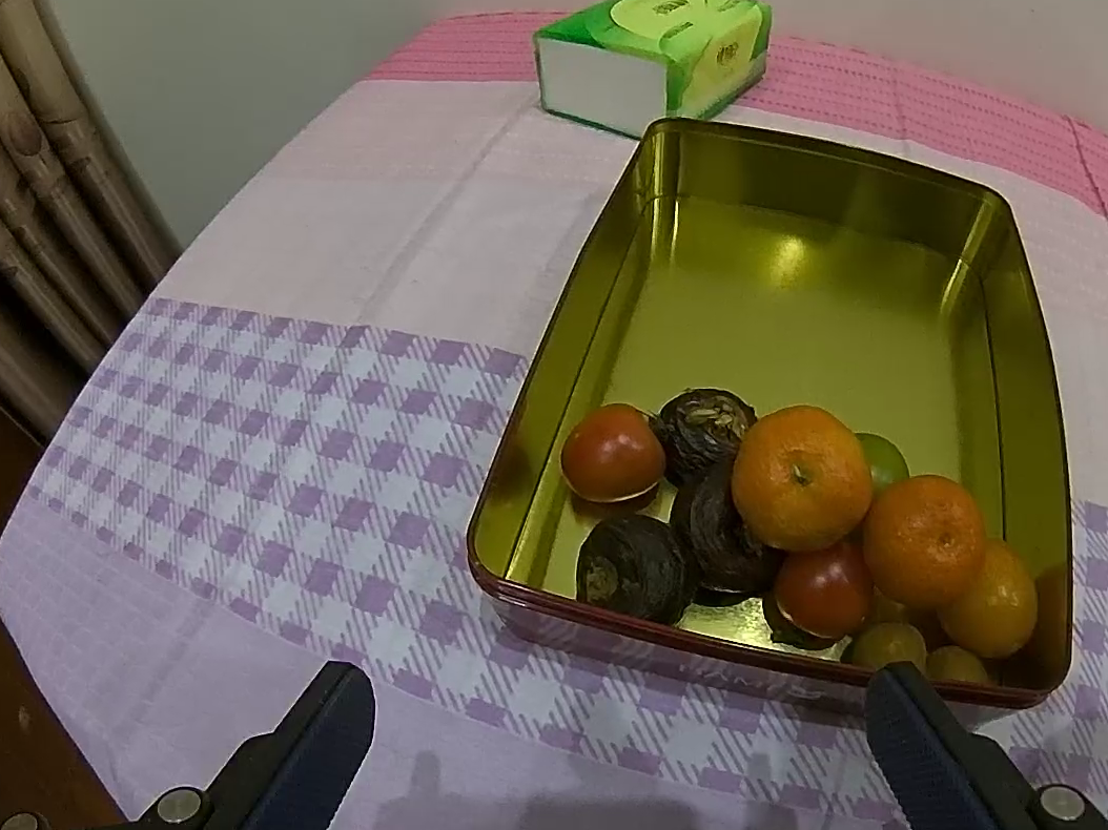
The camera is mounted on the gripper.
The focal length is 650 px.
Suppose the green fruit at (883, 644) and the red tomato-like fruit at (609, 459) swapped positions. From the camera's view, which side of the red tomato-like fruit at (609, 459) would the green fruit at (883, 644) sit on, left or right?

left

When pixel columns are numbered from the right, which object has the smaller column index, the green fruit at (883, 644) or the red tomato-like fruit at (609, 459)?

the green fruit

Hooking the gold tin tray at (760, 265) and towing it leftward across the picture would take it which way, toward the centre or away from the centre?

toward the centre

